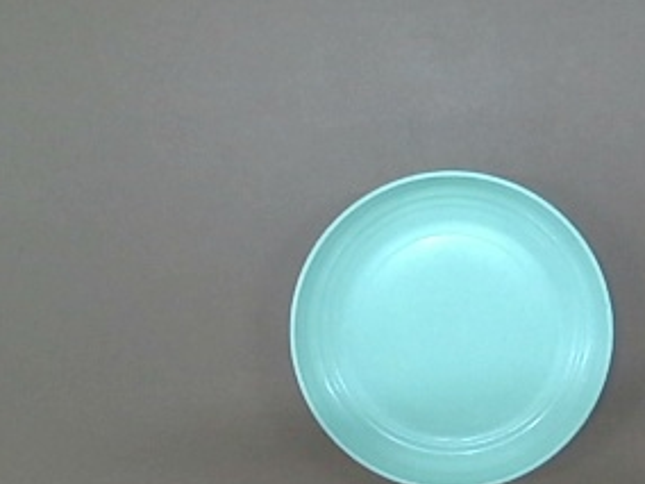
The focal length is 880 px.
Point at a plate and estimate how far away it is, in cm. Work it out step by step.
Pixel: (450, 301)
Endpoints: (291, 330), (612, 330)
Span in the image = 612 - 291 = 321 px
Actual span ≈ 19.6 cm
Depth = focal length × actual span / span in the image = 880 × 19.6 / 321 = 53.7 cm
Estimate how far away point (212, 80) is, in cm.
55.2
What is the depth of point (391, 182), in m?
0.53
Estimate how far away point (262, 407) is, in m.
0.57
